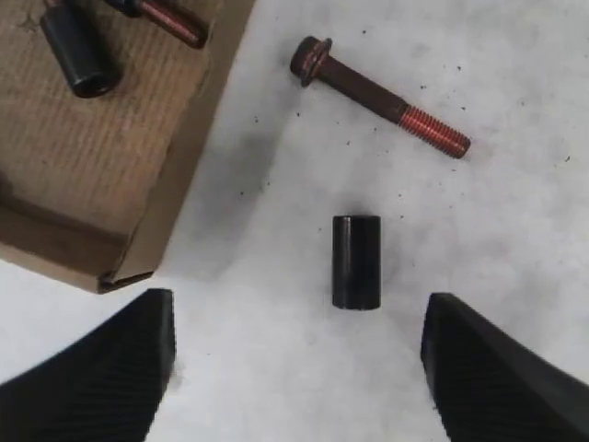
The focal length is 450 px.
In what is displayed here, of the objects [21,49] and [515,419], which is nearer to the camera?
[515,419]

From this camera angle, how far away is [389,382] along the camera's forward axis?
17.6 cm

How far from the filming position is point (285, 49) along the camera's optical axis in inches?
7.37

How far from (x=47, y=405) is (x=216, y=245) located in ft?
0.40

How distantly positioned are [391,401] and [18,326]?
15.7 cm

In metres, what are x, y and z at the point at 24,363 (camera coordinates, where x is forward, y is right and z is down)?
(0.194, -0.115, 0.069)

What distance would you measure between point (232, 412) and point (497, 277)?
116mm

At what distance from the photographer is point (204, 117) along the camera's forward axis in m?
0.18

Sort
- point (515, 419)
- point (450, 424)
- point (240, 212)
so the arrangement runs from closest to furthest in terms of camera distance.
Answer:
point (515, 419) → point (450, 424) → point (240, 212)

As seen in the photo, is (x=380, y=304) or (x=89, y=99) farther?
(x=89, y=99)

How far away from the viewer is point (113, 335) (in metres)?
0.09

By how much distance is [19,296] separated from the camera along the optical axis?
195 millimetres

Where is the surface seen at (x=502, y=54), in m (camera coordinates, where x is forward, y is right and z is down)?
(0.176, 0.080, -0.056)

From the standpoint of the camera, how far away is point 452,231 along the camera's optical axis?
17.5 centimetres

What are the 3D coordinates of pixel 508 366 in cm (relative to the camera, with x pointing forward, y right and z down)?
(8.2, 3.8, 2.9)

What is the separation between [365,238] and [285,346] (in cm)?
5.5

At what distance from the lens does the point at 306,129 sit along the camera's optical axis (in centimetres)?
18.4

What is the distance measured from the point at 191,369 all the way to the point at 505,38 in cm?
18.0

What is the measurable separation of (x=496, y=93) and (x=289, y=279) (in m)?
0.11

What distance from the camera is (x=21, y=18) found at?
0.20 metres

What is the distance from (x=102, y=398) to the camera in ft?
0.26

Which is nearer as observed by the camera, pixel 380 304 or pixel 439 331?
pixel 439 331

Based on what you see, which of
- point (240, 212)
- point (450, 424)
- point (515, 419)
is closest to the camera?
point (515, 419)
